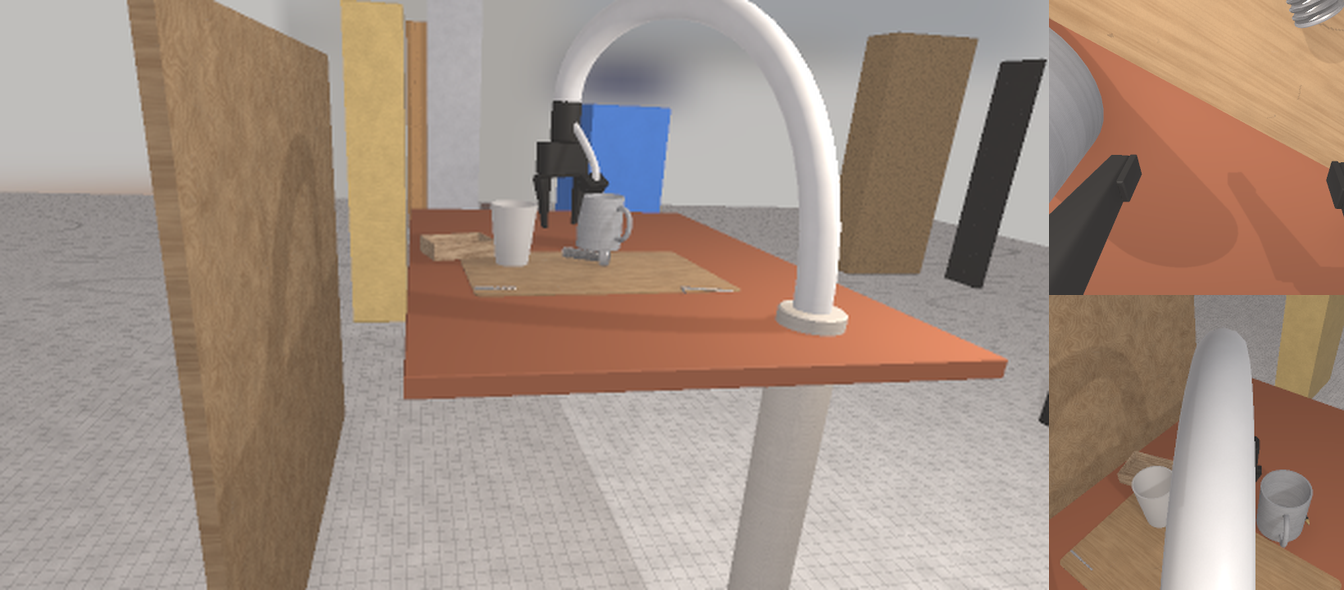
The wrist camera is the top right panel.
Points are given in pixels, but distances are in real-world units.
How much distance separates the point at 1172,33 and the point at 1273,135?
0.246 ft

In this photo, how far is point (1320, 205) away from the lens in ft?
0.61

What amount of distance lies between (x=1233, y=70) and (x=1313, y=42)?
3.9 centimetres

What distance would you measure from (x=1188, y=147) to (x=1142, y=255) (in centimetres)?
12.6

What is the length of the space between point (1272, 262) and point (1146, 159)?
144mm

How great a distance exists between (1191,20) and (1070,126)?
7.0cm

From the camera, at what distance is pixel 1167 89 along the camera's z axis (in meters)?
0.15

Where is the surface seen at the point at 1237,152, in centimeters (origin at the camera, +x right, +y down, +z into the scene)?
(2.5, 0.3, 16.8)

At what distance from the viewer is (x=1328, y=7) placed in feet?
0.30

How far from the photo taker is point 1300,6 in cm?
9.6

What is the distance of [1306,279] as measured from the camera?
0.805ft

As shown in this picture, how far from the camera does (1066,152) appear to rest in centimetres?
12.9

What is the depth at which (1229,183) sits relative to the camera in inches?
7.24

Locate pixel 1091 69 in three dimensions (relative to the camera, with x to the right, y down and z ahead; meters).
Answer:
(-0.051, -0.039, 0.149)

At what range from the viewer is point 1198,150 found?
0.561 feet

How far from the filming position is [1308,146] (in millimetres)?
155

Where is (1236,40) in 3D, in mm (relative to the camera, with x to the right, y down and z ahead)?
(18, -49, 126)

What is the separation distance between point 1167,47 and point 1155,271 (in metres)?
0.20
